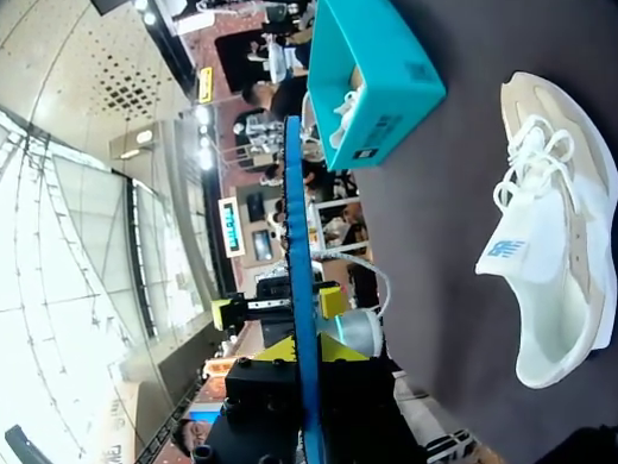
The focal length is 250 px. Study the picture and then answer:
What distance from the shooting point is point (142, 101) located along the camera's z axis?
471.3 cm

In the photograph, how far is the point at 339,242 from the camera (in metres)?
2.931

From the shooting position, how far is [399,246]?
0.628 m

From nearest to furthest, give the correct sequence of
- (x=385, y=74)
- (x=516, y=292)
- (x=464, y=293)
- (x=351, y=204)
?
(x=516, y=292) → (x=385, y=74) → (x=464, y=293) → (x=351, y=204)

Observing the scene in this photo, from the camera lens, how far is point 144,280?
208.21 inches

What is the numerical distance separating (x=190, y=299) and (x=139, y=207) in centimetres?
295.0

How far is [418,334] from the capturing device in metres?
0.573

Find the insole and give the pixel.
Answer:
[296, 308]

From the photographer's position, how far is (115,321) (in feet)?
12.791

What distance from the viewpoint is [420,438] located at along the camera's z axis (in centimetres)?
61.5

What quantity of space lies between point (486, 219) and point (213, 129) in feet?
22.796

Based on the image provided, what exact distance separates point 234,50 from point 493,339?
648.0cm

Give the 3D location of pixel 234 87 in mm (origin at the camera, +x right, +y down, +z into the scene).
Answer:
(-1842, -3613, 5304)

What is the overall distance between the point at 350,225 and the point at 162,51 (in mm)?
5913

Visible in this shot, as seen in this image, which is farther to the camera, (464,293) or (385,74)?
(464,293)

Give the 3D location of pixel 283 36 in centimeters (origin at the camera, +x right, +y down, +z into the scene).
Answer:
(-42.2, -322.0, 317.6)

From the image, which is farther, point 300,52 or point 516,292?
point 300,52

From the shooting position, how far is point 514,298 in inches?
9.82
